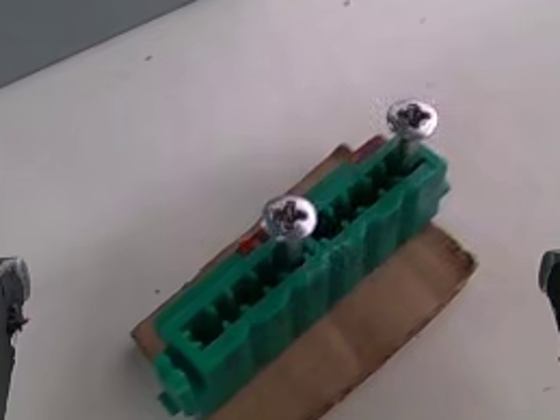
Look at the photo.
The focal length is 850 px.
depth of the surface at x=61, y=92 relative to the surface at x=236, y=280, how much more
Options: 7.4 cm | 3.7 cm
3.7 cm
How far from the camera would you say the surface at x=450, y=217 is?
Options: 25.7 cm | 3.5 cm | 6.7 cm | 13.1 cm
13.1 cm
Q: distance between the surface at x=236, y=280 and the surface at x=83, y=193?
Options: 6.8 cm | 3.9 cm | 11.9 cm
3.9 cm
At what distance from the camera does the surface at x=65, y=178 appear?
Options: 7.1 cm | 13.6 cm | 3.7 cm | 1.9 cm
13.6 cm
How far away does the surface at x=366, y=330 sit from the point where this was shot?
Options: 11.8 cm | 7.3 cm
11.8 cm
